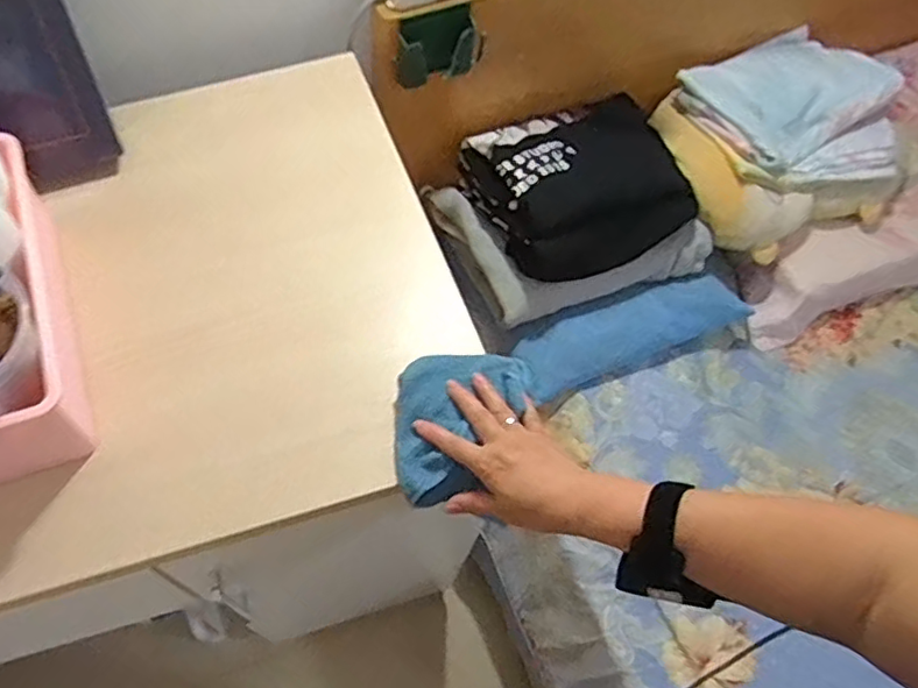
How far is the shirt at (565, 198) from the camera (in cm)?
96.1
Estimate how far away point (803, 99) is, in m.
0.93
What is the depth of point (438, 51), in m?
0.81
